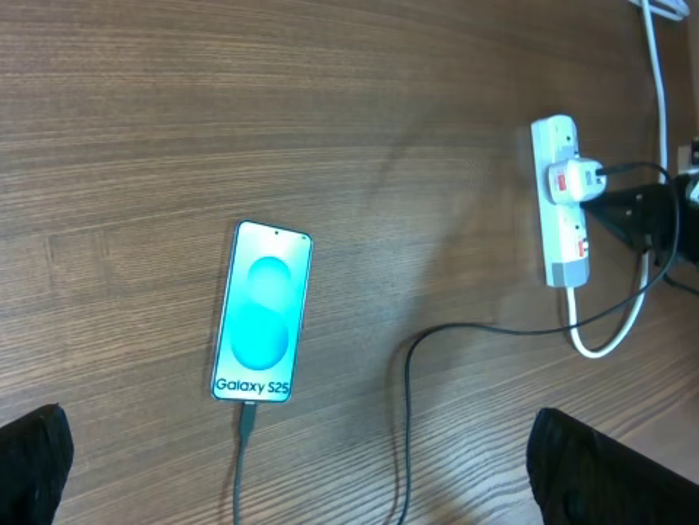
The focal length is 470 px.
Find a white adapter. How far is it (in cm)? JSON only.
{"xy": [570, 184], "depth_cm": 52.0}
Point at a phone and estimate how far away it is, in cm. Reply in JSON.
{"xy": [271, 254], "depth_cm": 39.5}
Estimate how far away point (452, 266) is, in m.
0.501
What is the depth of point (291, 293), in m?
0.403
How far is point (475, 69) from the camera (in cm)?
52.2
